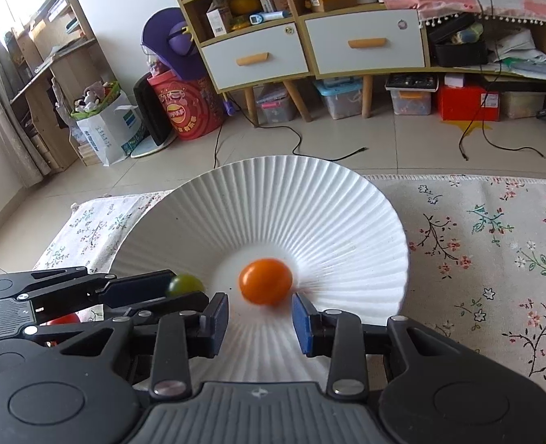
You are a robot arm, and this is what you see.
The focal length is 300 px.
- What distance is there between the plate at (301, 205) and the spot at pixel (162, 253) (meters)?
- 0.116 m
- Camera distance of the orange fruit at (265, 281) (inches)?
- 7.4 in
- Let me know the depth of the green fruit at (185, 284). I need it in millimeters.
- 181 mm
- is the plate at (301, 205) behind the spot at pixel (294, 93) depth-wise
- No
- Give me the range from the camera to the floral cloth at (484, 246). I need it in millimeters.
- 183 mm
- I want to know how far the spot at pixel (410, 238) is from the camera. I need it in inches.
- 8.3 in
